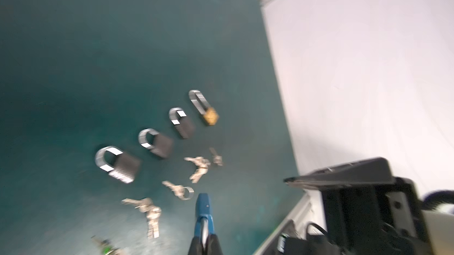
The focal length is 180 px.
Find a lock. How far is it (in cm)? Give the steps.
Location: (162, 147)
Endpoints: (139, 133), (171, 151)
Size in the image = sqrt((171 - 139)^2 + (151 - 133)^2) = 37 px
Physical size ≈ 5.4 cm
Depth = focal length * physical size / size in the image = 180 * 5.4 / 37 = 26.3 cm
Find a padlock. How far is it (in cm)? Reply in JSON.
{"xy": [126, 168], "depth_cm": 23.8}
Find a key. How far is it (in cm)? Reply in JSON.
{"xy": [155, 212], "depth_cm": 26.4}
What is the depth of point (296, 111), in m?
0.713
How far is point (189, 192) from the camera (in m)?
0.314
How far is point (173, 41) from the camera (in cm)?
34.7
